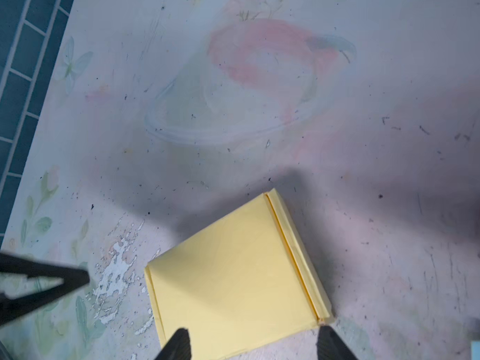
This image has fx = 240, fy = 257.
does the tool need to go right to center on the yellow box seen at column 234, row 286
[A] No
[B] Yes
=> A
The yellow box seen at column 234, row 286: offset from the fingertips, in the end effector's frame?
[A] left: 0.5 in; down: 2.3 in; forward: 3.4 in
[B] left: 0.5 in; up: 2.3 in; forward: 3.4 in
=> A
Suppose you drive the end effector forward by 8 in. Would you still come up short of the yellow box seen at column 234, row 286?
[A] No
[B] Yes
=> A
